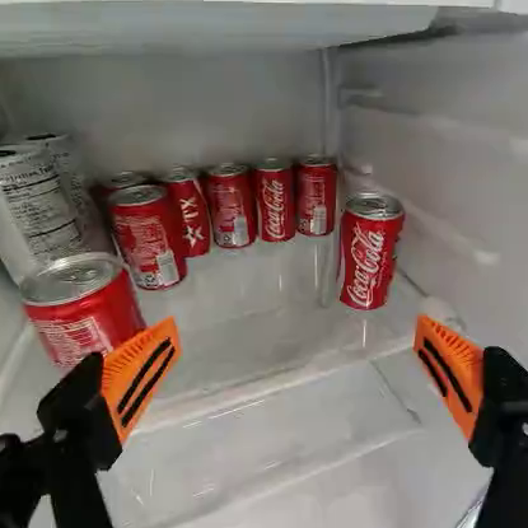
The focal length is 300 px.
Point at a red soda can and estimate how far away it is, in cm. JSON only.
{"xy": [145, 213], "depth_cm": 29.1}
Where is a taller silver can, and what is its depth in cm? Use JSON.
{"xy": [12, 186], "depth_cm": 22.8}
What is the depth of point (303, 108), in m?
0.405
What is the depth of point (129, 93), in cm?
33.3
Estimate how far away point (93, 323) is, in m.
0.182
